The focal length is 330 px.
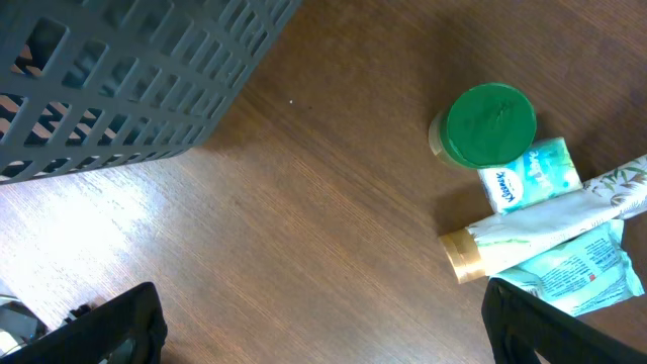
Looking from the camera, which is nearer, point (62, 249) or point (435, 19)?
point (435, 19)

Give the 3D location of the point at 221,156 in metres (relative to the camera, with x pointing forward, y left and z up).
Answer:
(0.374, 0.118, 0.030)

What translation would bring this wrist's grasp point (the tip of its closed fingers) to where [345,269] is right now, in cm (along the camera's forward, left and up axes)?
(26.3, -2.3, -6.1)

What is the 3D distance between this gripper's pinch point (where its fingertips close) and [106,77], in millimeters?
162

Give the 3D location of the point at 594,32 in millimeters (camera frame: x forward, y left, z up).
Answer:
(314, -261, 145)

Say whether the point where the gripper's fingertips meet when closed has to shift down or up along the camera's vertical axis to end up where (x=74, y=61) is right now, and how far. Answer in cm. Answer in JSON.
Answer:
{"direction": "up", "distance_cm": 9.0}

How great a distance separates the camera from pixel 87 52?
6.16 inches

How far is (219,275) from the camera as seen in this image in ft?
1.246

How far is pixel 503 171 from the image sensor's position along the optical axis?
0.302m

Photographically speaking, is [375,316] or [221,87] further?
[375,316]

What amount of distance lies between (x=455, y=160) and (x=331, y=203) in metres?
0.139

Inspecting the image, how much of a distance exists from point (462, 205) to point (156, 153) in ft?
0.971

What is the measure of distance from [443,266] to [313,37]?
280 millimetres

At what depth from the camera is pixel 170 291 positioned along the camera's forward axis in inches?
15.34

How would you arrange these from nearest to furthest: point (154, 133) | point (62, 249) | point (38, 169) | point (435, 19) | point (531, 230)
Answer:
1. point (38, 169)
2. point (154, 133)
3. point (531, 230)
4. point (435, 19)
5. point (62, 249)

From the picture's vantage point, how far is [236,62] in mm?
288

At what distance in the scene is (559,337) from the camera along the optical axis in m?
0.067

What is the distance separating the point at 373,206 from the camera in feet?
1.152

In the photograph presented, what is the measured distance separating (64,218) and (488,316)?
488 millimetres

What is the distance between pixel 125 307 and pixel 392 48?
336mm

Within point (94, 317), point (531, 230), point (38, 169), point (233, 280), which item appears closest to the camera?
point (94, 317)

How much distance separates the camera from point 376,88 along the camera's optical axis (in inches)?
13.64

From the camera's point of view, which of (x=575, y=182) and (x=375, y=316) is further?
(x=375, y=316)

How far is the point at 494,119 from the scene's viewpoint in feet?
0.818

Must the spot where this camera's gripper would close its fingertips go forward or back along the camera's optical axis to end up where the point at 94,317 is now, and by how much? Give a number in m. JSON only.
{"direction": "back", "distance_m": 0.025}

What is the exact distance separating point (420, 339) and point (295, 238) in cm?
17.2

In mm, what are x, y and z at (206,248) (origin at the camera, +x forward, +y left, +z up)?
(381, 138, -76)
